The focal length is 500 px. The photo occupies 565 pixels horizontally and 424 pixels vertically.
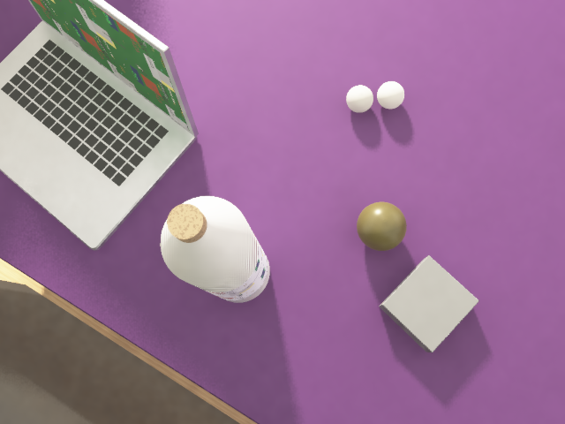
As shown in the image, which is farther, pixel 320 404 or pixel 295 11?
pixel 295 11

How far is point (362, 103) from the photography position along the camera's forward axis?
72.5 cm

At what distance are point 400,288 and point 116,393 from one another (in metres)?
0.618

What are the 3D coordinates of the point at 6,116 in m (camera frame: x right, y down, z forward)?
(-0.431, -0.150, 0.778)

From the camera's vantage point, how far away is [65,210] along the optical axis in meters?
0.733

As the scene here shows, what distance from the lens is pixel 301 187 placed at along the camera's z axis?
734 mm

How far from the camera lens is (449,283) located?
0.652m

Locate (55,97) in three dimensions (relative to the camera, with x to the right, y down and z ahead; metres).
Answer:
(-0.356, -0.179, 0.780)

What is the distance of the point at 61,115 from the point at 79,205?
15.1 centimetres

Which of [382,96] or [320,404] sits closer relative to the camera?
[320,404]

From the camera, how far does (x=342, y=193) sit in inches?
28.66

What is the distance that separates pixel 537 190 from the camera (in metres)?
0.712

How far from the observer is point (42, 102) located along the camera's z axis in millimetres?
779

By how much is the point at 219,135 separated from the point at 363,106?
0.220 metres

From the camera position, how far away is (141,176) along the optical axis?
74.0 cm

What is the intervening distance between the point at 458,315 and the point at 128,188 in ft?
1.617

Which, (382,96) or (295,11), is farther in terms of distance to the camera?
(295,11)
